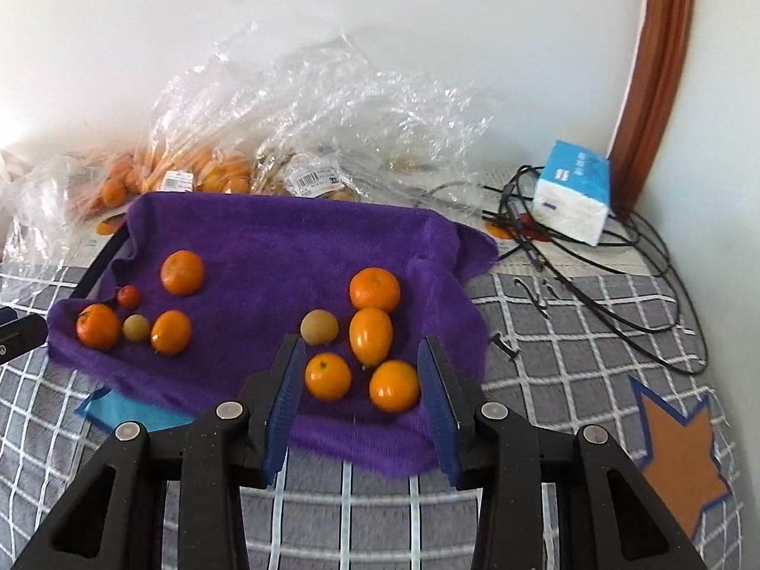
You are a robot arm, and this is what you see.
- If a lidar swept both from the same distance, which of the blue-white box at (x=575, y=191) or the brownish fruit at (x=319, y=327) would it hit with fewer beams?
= the brownish fruit
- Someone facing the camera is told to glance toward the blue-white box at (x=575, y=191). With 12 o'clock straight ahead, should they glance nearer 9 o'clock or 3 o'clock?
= 9 o'clock
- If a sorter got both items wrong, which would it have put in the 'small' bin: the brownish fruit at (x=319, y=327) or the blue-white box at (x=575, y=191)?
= the blue-white box
